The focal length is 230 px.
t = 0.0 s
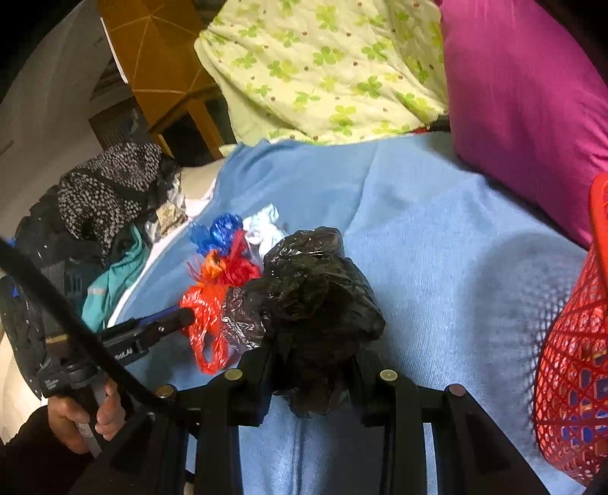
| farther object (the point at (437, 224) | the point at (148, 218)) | point at (148, 218) |
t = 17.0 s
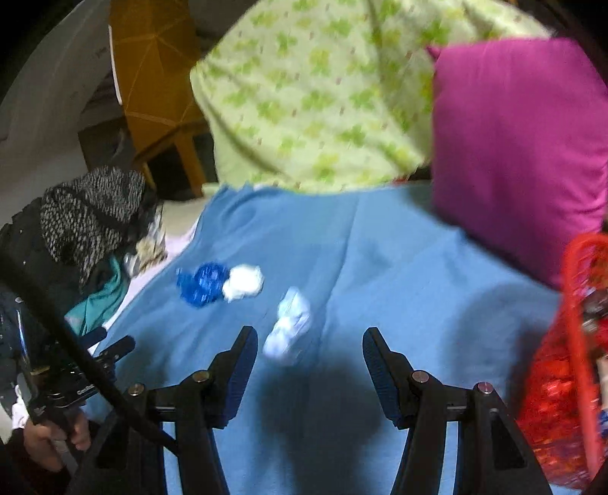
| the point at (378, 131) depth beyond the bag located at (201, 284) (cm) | 36 |
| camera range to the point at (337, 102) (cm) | 75 |
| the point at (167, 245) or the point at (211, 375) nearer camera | point at (211, 375) |
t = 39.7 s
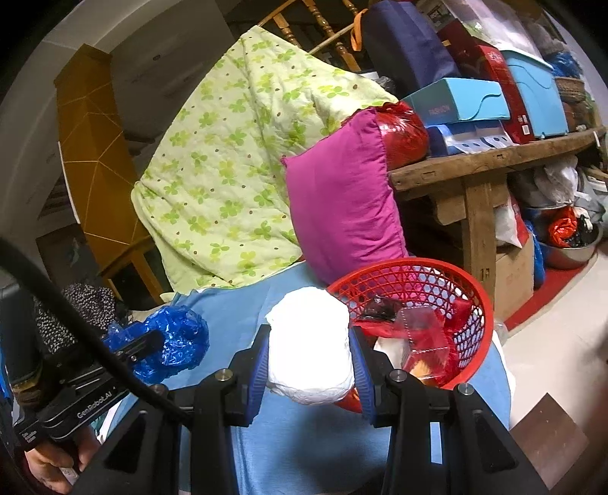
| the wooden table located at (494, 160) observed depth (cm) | 37 |
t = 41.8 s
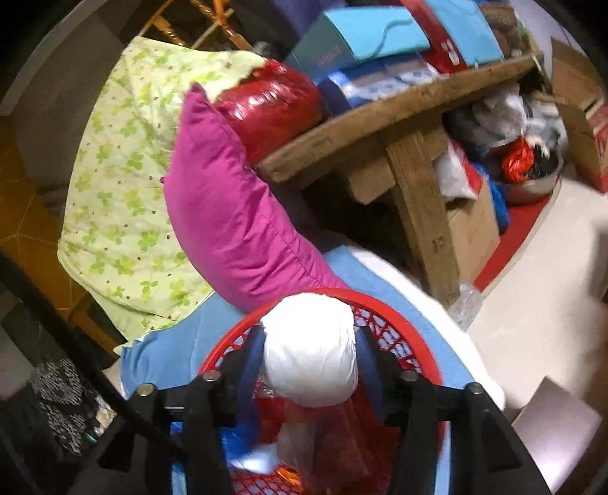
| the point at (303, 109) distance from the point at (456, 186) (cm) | 42 |
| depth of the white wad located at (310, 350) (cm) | 11 |
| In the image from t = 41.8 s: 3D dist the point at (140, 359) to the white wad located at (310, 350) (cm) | 90 |
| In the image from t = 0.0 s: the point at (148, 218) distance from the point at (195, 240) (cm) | 53 |
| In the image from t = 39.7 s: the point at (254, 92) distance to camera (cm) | 83 |
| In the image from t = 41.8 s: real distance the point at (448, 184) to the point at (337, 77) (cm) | 35 |
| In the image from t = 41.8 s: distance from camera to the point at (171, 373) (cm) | 54 |
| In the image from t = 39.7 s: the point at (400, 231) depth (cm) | 40 |
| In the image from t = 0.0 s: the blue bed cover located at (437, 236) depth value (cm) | 24 |
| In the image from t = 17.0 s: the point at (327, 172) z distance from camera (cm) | 78 |
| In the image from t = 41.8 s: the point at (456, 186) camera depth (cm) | 47 |
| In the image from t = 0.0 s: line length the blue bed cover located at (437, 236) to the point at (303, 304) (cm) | 22 |
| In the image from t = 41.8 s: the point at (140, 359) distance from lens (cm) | 67 |
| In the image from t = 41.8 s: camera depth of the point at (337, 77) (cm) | 30 |
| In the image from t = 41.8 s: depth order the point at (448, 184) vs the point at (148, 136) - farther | point at (148, 136) |
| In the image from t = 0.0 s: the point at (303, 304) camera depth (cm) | 10 |
